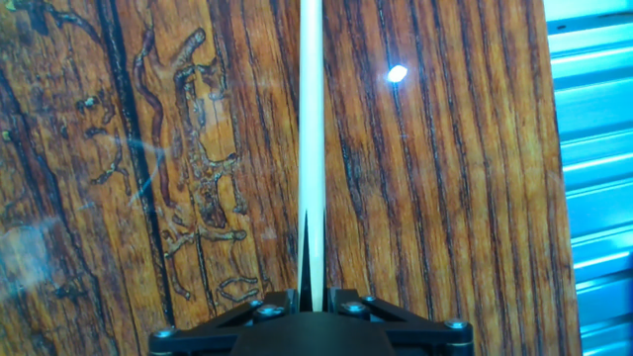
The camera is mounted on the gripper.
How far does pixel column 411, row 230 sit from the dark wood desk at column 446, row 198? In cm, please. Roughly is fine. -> 3cm
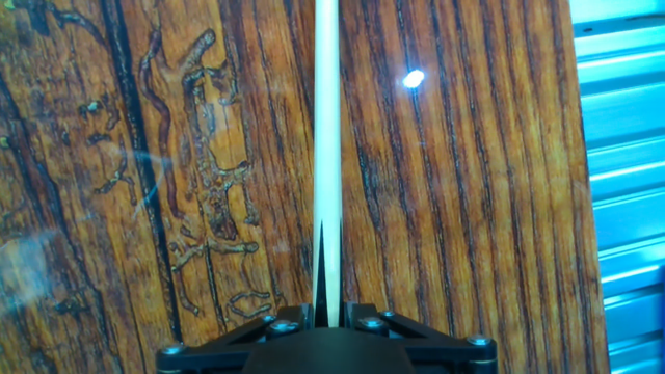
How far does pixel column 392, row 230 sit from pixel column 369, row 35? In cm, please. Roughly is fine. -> 12cm
